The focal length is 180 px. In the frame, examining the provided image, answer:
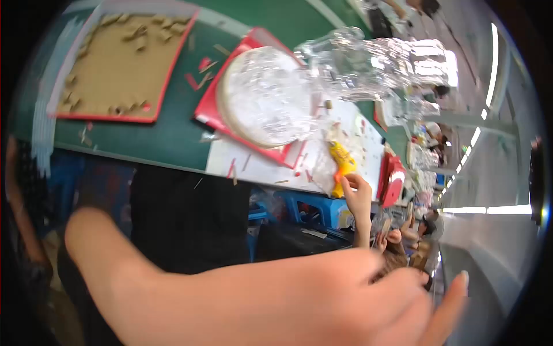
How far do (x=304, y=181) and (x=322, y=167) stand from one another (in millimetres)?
78

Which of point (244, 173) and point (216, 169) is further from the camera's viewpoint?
point (244, 173)

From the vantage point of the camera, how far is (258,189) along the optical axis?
46.65 inches

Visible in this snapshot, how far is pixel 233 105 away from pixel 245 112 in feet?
0.080

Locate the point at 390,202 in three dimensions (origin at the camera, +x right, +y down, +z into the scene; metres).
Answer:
(0.722, 0.138, 0.916)

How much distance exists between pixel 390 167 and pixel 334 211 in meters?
0.448

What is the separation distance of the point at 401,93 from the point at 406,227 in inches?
73.69

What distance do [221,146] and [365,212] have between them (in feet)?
1.188

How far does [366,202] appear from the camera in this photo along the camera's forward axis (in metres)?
0.398

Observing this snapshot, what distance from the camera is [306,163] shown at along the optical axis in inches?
17.96

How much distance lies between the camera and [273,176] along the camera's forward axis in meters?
0.405

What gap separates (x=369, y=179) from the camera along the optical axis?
0.724 m

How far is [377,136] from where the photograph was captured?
73.8 centimetres

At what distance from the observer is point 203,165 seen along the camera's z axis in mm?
304

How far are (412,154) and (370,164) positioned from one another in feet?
3.353

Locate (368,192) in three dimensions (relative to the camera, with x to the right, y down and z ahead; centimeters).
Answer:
(23.8, 3.1, 40.2)

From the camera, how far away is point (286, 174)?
1.398ft

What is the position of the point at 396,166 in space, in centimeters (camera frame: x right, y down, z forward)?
(69.7, -7.7, 82.3)

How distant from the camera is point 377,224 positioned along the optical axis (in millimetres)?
1059
